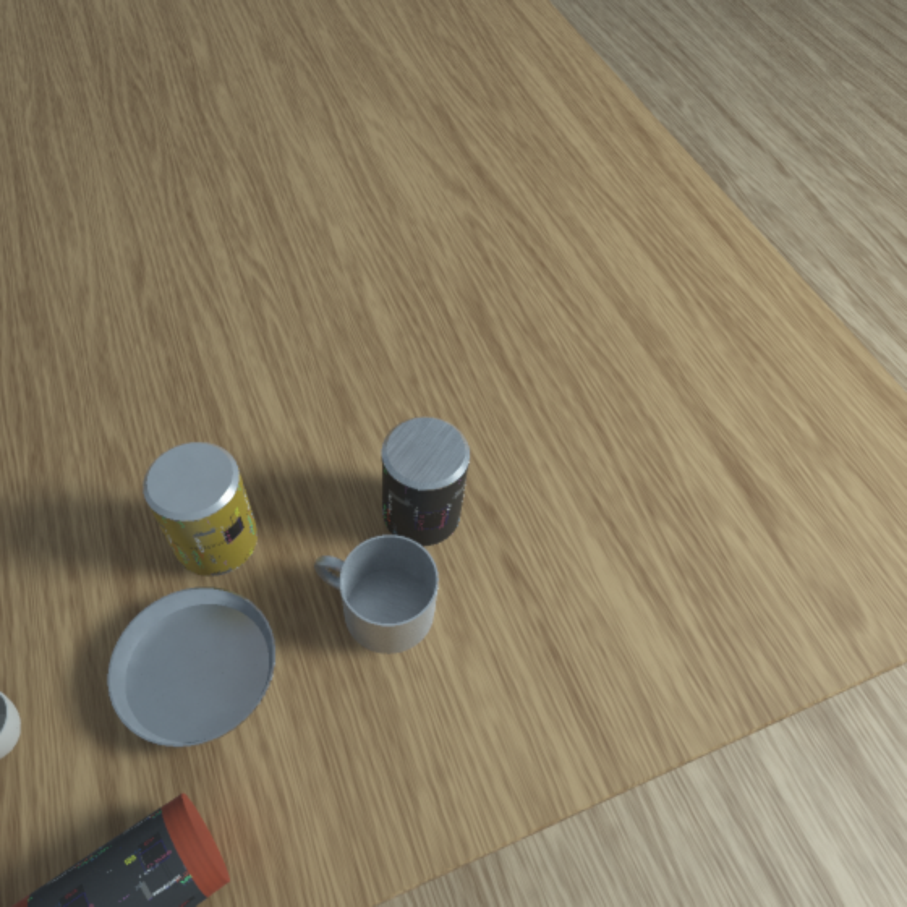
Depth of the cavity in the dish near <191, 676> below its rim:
0.8 in
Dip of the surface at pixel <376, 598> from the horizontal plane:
0°
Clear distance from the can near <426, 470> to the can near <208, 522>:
4.6 in
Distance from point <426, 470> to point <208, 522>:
7.0 in
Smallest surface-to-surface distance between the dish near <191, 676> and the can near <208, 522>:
0.8 in
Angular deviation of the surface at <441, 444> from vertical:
90°
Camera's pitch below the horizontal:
56°
